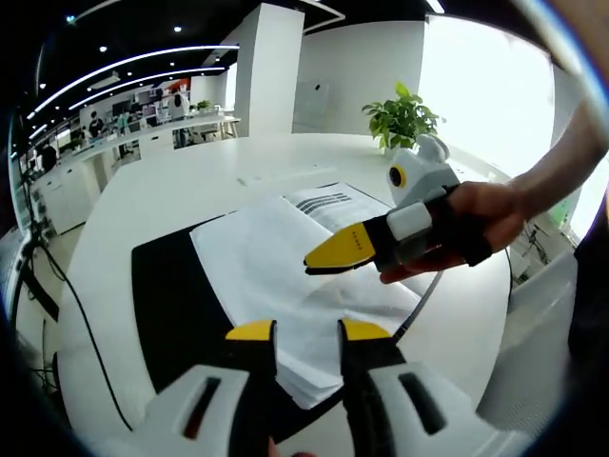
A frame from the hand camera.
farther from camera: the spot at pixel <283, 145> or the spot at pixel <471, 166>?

In this photo, of the spot at pixel <283, 145> and the spot at pixel <471, 166>, the more distant one is the spot at pixel <471, 166>.

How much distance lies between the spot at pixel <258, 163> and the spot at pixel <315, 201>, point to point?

The distance of the spot at pixel <258, 163> from the spot at pixel <315, 201> is about 301 mm.

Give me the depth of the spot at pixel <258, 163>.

The estimated depth of the spot at pixel <258, 163> from the camera is 584 mm.

